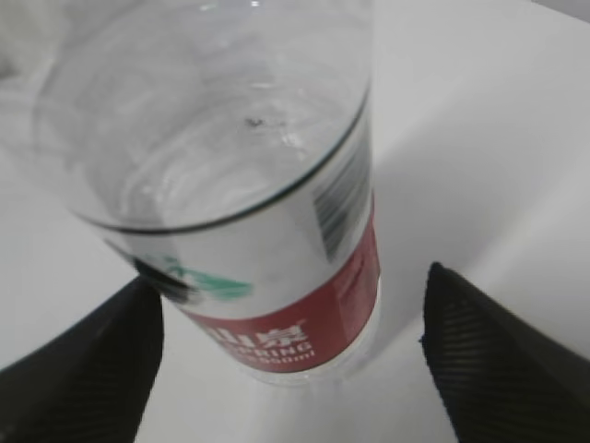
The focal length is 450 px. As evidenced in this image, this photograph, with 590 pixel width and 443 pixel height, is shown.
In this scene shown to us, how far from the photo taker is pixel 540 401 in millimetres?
68

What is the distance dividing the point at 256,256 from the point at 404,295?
116 millimetres

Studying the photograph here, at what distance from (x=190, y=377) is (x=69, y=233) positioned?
101 millimetres

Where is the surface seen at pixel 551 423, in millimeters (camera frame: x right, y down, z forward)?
(37, 31, 65)

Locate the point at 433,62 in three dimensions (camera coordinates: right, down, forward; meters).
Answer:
(0.074, -0.077, 0.247)

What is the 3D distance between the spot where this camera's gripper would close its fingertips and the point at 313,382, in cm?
5.7

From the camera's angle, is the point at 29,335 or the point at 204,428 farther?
the point at 29,335

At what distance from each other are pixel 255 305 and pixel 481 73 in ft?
0.657

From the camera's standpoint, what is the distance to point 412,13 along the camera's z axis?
0.896ft

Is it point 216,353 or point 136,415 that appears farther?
point 216,353

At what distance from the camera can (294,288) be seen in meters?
0.090

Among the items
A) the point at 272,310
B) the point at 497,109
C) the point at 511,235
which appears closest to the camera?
the point at 272,310

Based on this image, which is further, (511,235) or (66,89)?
(66,89)

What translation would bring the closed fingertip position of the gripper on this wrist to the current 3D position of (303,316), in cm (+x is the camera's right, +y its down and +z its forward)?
(0.3, 0.0, -1.9)

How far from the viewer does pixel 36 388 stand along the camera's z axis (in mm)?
71

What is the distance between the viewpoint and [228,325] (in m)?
0.099

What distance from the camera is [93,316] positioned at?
0.094m

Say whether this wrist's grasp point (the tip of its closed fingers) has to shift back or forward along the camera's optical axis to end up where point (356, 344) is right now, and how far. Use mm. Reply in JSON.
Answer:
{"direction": "forward", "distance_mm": 22}

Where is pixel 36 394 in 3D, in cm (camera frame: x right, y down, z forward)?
(-3.9, 2.9, 6.9)

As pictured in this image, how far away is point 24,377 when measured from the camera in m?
0.074

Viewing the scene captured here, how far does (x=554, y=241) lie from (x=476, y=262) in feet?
0.104

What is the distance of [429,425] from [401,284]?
0.167ft

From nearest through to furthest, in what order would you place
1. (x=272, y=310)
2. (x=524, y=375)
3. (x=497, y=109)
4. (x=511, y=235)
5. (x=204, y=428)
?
(x=524, y=375), (x=272, y=310), (x=204, y=428), (x=511, y=235), (x=497, y=109)

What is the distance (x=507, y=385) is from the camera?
0.258 feet

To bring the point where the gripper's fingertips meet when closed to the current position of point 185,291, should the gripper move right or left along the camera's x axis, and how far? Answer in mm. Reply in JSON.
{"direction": "left", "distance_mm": 20}

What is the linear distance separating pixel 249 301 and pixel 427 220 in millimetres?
126

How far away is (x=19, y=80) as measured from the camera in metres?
0.299
